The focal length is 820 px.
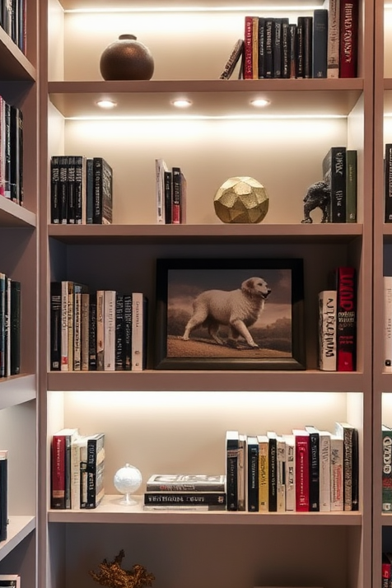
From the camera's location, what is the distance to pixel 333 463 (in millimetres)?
2436

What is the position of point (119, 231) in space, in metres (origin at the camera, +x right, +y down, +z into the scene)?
(-0.23, -0.18, 2.48)

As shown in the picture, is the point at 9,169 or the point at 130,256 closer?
the point at 9,169

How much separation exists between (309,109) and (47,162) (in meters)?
0.85

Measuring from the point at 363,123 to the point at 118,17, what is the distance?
3.12 ft

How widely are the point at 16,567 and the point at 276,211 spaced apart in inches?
55.8

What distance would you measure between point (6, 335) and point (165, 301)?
0.60 m

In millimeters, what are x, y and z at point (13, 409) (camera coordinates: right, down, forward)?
(-549, 351, 2458)

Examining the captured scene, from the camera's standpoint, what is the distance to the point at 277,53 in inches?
101

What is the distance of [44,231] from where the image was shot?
2.50 m

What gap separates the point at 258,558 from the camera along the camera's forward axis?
2.68 m

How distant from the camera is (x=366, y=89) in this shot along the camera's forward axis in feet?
8.06

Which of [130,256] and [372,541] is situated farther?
[130,256]

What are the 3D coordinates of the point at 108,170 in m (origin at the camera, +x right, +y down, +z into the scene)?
(-0.28, -0.38, 2.65)

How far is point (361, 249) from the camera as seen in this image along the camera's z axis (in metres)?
2.43

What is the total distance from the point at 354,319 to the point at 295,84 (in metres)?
0.72

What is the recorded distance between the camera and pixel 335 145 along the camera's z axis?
2799 millimetres

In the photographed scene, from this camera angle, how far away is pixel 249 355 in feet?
8.44

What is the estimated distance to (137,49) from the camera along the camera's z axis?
2.60 metres

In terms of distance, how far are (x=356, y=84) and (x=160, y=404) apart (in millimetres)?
1192
